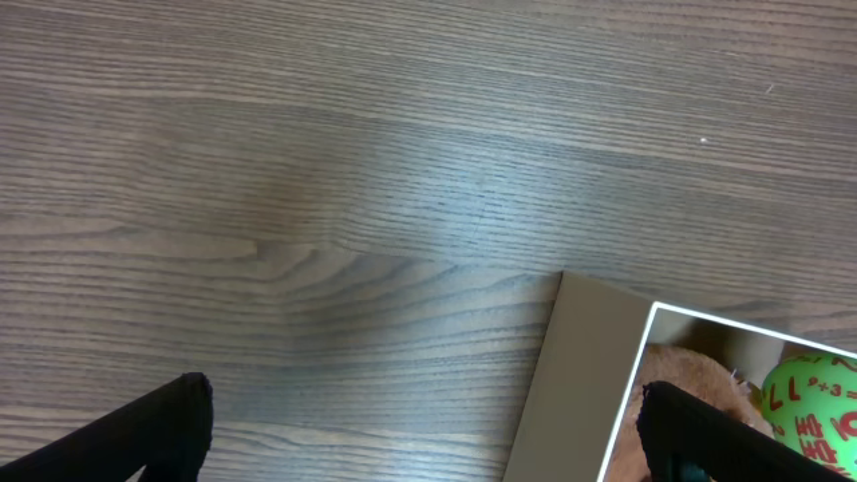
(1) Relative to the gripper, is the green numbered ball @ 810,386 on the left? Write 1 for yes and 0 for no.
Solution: 0
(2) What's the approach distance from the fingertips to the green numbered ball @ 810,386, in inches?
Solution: Roughly 4.0 inches.
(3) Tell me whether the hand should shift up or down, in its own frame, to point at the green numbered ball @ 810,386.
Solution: Down.
